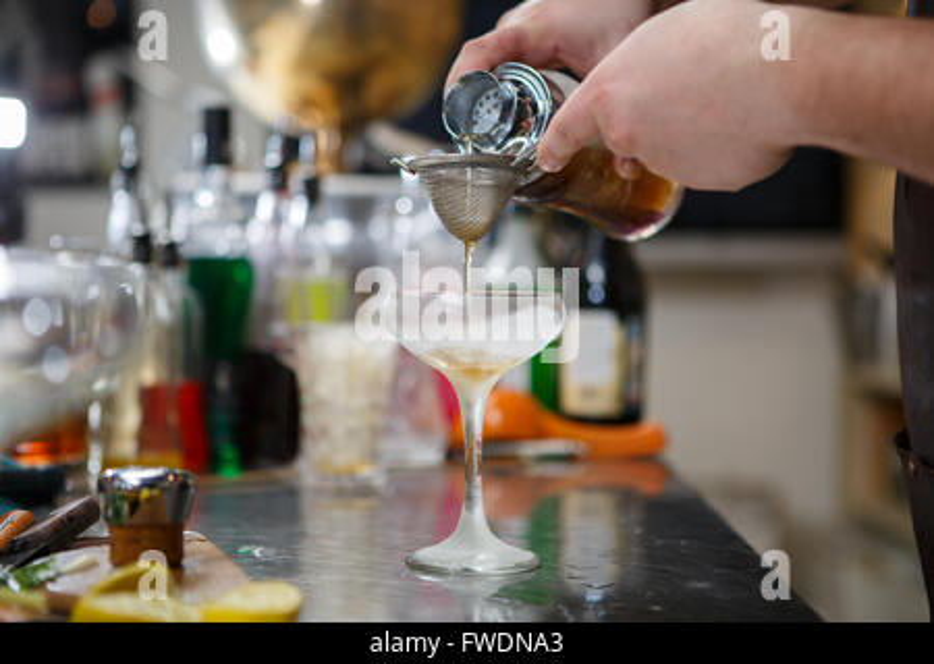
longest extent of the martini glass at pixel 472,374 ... 155 millimetres
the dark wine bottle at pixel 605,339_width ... 71 millimetres
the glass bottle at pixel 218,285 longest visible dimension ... 282 millimetres
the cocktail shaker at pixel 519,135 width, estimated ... 74 millimetres
